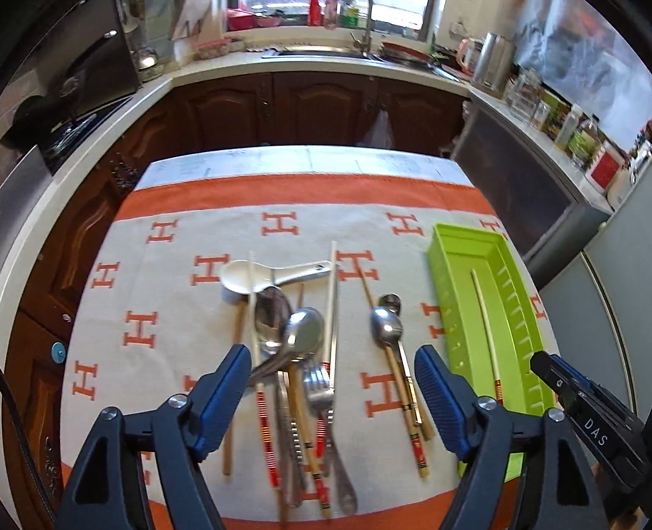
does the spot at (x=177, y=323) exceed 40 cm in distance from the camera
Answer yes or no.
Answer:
no
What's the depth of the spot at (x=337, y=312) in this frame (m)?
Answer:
The spot at (x=337, y=312) sits about 0.276 m away.
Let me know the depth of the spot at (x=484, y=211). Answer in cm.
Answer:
Around 41.1 cm.
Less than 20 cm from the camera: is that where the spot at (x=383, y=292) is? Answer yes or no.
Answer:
no
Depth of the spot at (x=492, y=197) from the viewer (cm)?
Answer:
I'd estimate 74.4 cm.
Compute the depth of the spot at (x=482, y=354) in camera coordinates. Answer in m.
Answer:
About 0.251 m from the camera.
